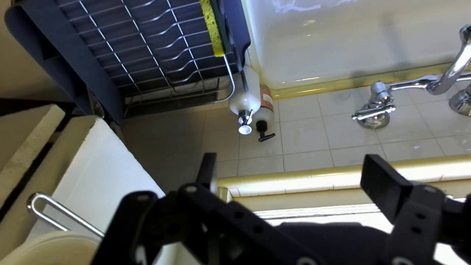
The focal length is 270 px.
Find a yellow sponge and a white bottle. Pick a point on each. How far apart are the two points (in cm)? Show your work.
Yellow sponge: at (208, 13), depth ~ 43.0 cm
White bottle: at (244, 100), depth ~ 61.6 cm
Offset across the image ~ 13.2 cm
Depth offset = 61.6 - 43.0 = 18.6 cm
Straight-line distance = sqrt(offset across the image**2 + depth offset**2) = sqrt(13.2**2 + 18.6**2) = 22.8 cm
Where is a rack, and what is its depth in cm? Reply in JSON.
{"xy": [131, 46], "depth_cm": 59.9}
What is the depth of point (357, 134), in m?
0.63
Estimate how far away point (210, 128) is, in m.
0.75
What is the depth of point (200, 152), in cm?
70.4
